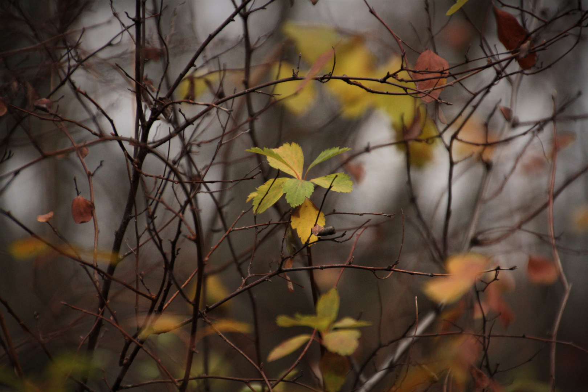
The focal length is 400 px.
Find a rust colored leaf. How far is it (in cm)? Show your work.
Pixel: (514, 37)
Endpoints: (494, 6), (531, 66)
Size in pixels = sqrt((531 - 494)^2 + (66 - 6)^2) = 70 px
Real size ≈ 4.4 cm
Depth = focal length * real size / size in pixels = 400 * 4.4 / 70 = 25.1 cm
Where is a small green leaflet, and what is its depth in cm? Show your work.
Pixel: (274, 160)
Endpoints: (253, 147), (296, 175)
Size in pixels = sqrt((296 - 253)^2 + (175 - 147)^2) = 51 px
Real size ≈ 3.0 cm
Depth = focal length * real size / size in pixels = 400 * 3.0 / 51 = 23.5 cm
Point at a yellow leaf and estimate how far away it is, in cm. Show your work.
Pixel: (457, 278)
Endpoints: (431, 298), (484, 256)
Size in pixels = sqrt((484 - 431)^2 + (298 - 256)^2) = 68 px
Real size ≈ 4.3 cm
Depth = focal length * real size / size in pixels = 400 * 4.3 / 68 = 25.3 cm
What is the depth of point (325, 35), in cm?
33.5
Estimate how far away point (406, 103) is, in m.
0.329
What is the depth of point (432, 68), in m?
0.244
